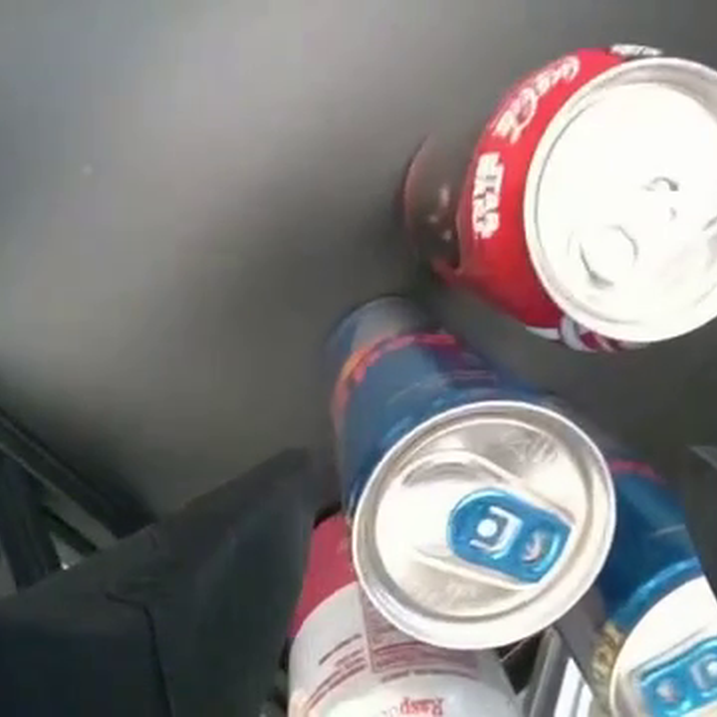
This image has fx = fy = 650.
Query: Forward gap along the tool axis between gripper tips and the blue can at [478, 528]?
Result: 0.011 m.
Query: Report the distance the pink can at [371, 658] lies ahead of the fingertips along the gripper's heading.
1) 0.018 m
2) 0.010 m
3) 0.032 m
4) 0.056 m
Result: 3
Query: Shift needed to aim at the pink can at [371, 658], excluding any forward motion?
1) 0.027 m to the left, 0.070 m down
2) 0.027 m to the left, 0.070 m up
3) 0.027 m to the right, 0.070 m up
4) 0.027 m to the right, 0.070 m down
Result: 1
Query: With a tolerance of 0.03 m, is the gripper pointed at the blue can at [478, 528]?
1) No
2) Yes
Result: 2
